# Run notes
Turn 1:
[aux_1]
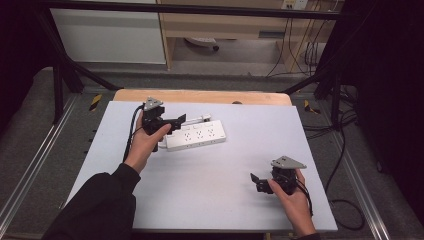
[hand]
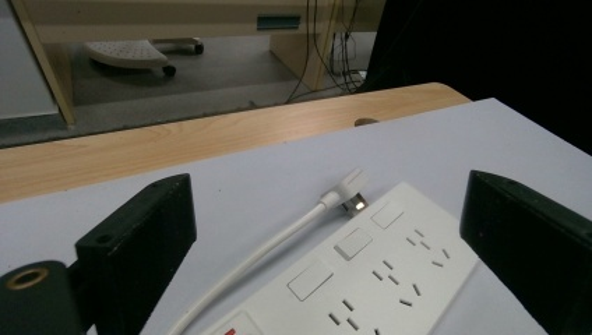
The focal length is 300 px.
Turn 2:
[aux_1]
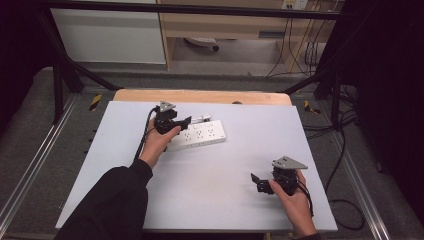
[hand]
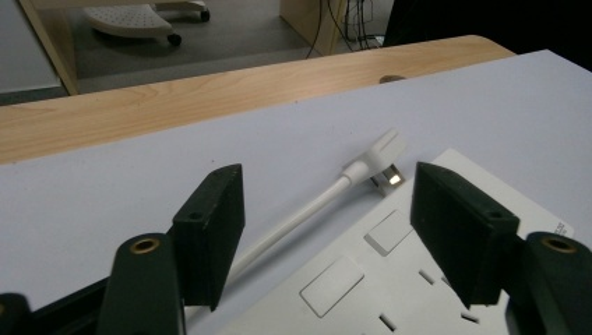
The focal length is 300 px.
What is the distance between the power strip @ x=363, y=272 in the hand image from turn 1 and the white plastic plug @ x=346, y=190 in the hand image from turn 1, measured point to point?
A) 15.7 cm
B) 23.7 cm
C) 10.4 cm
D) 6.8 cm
D)
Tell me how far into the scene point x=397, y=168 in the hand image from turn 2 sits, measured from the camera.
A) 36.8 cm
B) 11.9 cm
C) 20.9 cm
C)
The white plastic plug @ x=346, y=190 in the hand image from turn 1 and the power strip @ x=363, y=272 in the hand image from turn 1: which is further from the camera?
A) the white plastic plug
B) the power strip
A)
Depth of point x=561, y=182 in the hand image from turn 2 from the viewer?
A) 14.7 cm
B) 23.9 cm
B)
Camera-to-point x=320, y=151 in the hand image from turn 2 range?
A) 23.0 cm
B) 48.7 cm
A)
